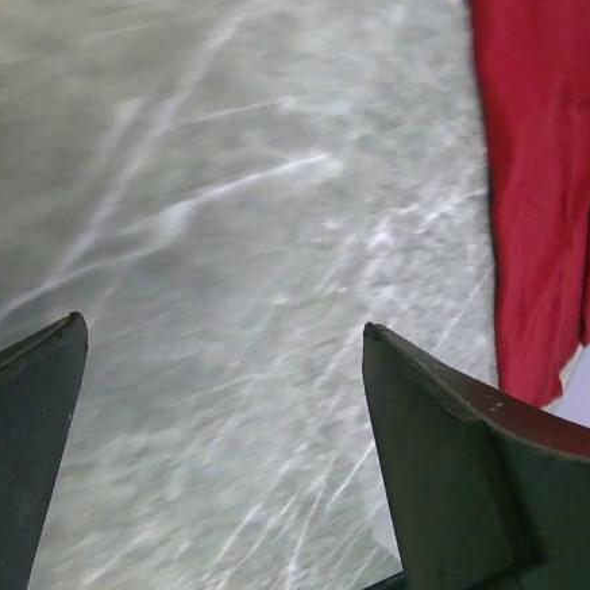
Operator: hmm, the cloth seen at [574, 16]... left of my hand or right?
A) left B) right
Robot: B
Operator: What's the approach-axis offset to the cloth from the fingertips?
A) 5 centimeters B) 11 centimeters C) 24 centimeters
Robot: C
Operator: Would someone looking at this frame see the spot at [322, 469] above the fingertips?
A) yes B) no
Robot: B
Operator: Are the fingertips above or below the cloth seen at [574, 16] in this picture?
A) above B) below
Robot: B
